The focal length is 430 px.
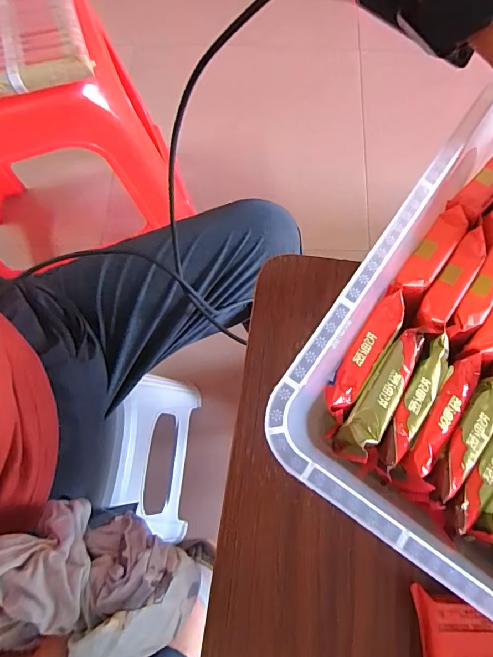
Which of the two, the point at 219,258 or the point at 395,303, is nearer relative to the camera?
the point at 395,303

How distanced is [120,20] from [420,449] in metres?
1.368

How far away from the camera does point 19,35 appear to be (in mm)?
505

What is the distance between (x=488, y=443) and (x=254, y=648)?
0.197 metres

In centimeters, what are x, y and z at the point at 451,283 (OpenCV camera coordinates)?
(13.7, -3.0, 26.7)

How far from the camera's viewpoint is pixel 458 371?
24.8 cm

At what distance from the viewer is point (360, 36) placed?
112.8cm

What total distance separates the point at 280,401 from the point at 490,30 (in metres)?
0.179

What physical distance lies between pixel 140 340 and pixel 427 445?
0.352 meters

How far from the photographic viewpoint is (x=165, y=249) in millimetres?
493

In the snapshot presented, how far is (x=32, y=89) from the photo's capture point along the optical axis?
0.502 meters

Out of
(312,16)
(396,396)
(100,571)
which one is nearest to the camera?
(396,396)

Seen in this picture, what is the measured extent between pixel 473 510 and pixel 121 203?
99.5 centimetres

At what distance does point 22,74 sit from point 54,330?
0.299 m

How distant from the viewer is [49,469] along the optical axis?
0.366m

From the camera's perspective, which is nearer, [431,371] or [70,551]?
[431,371]

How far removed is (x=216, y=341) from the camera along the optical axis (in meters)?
0.869

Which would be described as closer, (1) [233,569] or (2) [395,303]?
(2) [395,303]

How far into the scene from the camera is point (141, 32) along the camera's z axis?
46.04 inches

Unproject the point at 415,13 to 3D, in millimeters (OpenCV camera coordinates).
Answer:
(80, -148, 189)

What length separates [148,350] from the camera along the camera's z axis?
50.9 cm

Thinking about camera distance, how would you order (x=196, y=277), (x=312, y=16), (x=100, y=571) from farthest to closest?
(x=312, y=16)
(x=196, y=277)
(x=100, y=571)

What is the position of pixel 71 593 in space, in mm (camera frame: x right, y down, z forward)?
(-96, 149, 255)
